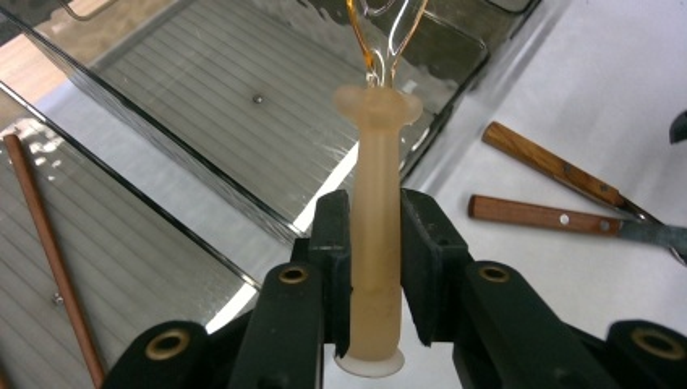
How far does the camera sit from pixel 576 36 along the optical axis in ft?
1.026

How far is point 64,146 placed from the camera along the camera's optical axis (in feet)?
0.821

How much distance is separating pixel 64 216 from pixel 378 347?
24.0 centimetres

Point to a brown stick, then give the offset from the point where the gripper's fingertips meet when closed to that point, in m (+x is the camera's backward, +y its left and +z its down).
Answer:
(49, 243), offset (-0.106, 0.195, 0.023)

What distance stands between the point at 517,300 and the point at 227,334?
0.053 metres

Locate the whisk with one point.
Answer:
(376, 201)

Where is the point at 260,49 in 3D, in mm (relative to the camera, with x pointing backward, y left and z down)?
(-292, 69, -121)

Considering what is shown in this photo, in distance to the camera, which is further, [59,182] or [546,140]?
[546,140]

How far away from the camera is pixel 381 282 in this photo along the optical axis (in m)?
0.092

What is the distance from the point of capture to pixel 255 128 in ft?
0.856

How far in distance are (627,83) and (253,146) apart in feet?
1.028

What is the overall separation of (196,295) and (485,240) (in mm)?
189

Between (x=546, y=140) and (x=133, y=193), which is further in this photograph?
(x=546, y=140)

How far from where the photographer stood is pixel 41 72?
0.273m

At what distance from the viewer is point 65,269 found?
217mm

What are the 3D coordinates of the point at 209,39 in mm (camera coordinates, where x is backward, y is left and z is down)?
(-293, 112, -130)

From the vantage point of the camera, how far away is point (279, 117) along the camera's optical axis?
0.266 metres

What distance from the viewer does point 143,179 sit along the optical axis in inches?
9.55

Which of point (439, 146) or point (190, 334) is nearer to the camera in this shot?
point (190, 334)
